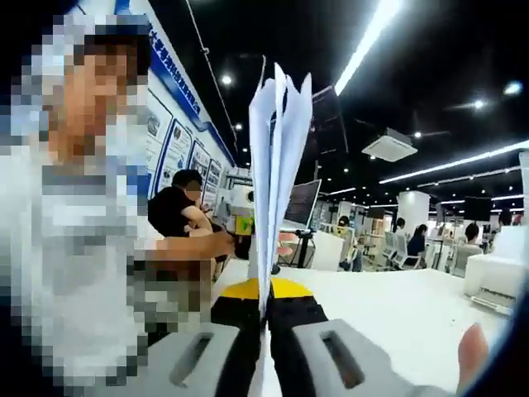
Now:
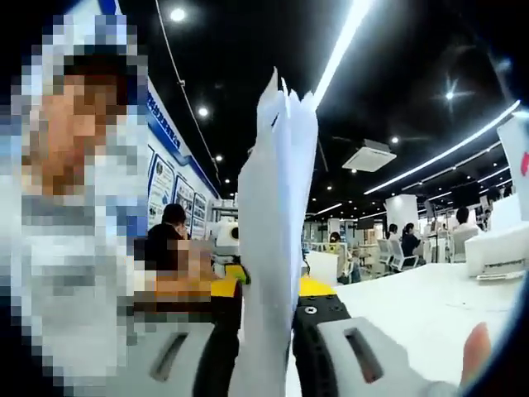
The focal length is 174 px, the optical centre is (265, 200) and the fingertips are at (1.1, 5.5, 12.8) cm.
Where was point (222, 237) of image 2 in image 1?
[237, 199]
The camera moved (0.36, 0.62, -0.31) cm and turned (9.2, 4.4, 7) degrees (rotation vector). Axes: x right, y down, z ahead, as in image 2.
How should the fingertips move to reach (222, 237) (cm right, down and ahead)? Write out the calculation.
Same point in image 1: (237, 199)
Lens distortion: small
Without the rotation = (237, 199) rotated by (-9.2, -4.4, -7) degrees = (224, 232)
Disparity in y = 232 - 237 = -5 px, too small to triangulate
Depth: about 30.7 cm
Right of the camera: about -7.8 cm
Down from the camera: about 6.8 cm
From the fingertips = (right, down, depth) - fingertips = (-7.8, 6.8, 30.7) - (1.1, 5.5, 12.8) = (-8.9, 1.3, 17.9) cm
Is that point where the fingertips would close? no
